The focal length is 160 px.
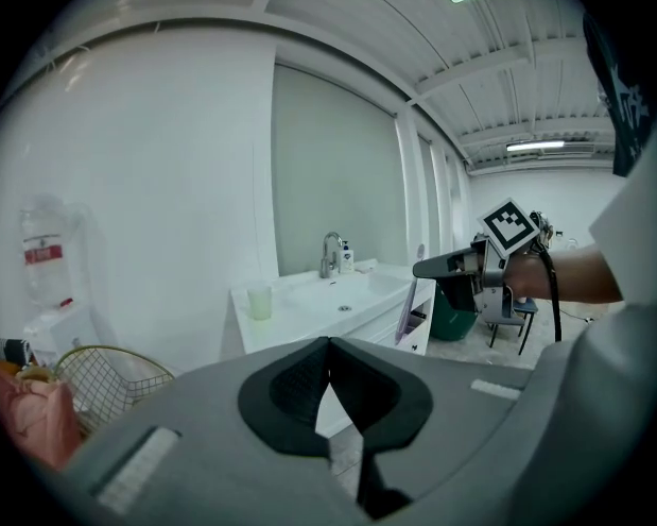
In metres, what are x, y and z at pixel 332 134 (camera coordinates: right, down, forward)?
(0.034, -1.037, 1.083)

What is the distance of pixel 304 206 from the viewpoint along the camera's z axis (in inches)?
39.73

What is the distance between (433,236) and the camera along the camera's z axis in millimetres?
2147

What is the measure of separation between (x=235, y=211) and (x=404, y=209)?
1.71m

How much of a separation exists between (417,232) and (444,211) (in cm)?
113.8

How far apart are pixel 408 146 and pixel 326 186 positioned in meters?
1.39

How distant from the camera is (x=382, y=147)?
1.43 meters

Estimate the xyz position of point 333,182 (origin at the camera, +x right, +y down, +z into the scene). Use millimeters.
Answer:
(40, -608, 1125)

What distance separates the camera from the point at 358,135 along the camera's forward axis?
4.039ft

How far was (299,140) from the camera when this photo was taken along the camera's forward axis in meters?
0.94

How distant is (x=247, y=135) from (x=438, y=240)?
2.75 m

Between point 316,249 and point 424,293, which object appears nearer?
point 424,293

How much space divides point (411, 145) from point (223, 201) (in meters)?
2.06

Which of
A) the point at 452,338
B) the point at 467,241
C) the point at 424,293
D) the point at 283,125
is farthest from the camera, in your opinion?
the point at 467,241

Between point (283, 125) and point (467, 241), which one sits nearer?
point (283, 125)

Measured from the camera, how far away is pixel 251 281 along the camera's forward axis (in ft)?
2.41

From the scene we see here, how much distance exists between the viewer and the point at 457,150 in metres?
2.44

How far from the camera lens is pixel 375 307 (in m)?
0.49

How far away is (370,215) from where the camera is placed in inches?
53.88

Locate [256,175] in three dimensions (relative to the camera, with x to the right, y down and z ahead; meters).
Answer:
(-0.357, -0.431, 0.695)

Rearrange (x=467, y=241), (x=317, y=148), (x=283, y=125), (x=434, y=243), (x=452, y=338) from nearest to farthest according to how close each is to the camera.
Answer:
(x=283, y=125), (x=317, y=148), (x=452, y=338), (x=434, y=243), (x=467, y=241)

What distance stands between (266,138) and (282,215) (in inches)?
17.48

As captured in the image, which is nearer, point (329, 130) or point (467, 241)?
point (329, 130)
